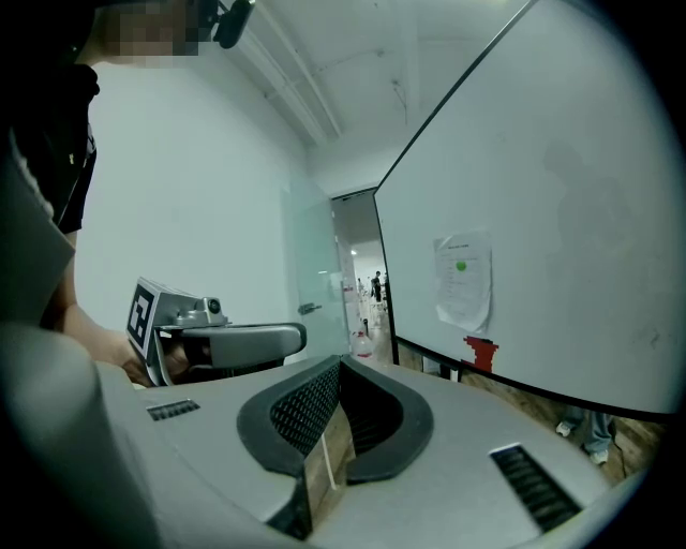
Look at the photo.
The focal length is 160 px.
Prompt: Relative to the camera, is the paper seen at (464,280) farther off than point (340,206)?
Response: nope

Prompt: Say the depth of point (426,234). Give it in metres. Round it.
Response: 0.57 m

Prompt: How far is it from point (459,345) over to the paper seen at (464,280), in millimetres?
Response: 219 mm

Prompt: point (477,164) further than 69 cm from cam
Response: nope

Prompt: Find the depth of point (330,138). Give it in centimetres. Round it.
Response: 210 cm

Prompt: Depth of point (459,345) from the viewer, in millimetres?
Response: 442 mm

